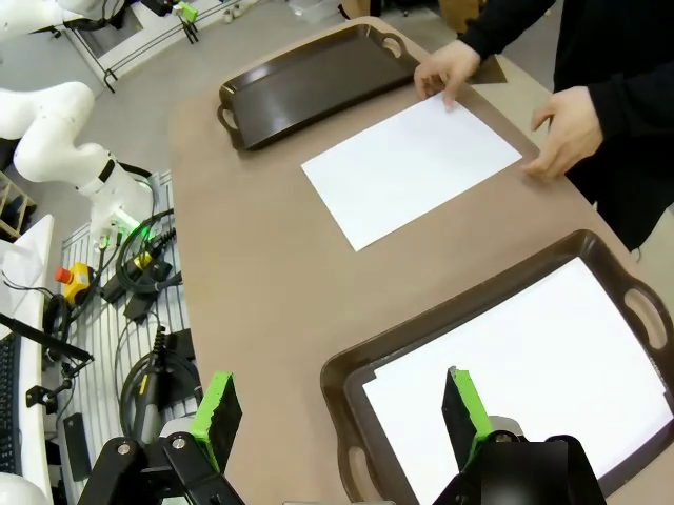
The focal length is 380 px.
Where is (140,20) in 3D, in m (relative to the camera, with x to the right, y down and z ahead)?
(-2.218, -2.717, 3.178)

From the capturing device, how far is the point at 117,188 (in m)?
0.778

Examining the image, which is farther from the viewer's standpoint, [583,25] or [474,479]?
[583,25]

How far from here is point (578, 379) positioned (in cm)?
35.7

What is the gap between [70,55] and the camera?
9.825 feet

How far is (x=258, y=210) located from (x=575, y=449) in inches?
22.60

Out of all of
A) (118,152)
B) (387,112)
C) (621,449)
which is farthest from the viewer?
(118,152)

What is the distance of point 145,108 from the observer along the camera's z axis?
2889mm

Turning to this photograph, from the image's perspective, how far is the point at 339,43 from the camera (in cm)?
80.3

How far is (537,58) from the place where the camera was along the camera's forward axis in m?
1.920

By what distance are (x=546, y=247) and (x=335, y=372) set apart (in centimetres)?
29.4

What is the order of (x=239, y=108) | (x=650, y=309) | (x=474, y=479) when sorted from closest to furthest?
(x=474, y=479) < (x=650, y=309) < (x=239, y=108)

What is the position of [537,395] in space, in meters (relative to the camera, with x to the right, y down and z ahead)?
(0.218, 0.144, 0.364)

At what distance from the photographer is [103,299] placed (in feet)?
2.648

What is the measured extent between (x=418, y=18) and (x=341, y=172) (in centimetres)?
256.1

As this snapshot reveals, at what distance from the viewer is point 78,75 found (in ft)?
10.590

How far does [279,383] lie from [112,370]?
496mm

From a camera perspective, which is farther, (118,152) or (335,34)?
(118,152)

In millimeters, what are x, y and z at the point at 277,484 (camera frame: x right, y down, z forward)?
(-74, 258, 392)

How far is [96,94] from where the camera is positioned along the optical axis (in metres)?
3.553

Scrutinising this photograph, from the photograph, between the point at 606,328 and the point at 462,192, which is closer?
the point at 606,328

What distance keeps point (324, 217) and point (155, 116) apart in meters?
2.905

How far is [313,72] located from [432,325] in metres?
0.621
